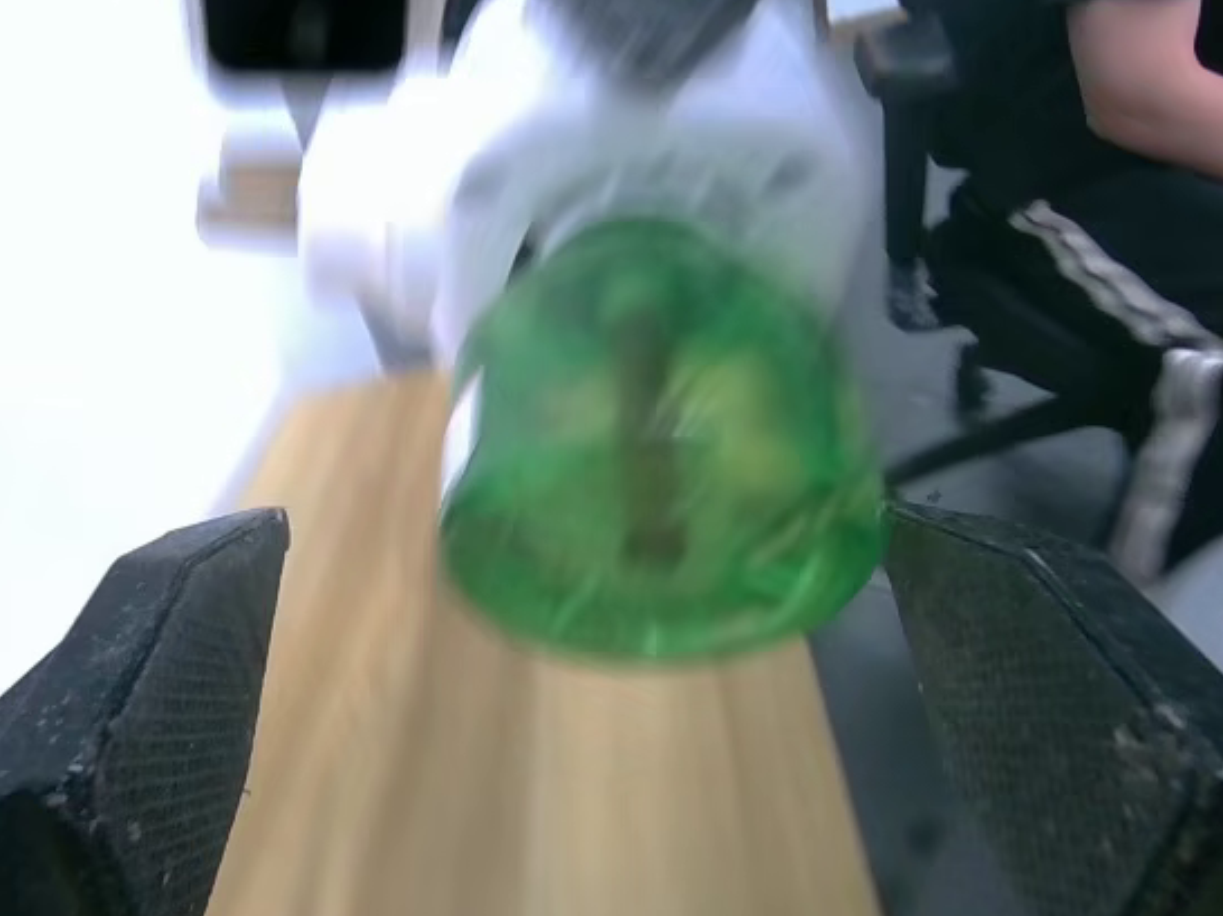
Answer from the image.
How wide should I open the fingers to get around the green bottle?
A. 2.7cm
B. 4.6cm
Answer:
B
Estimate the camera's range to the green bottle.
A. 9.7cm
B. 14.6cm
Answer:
A
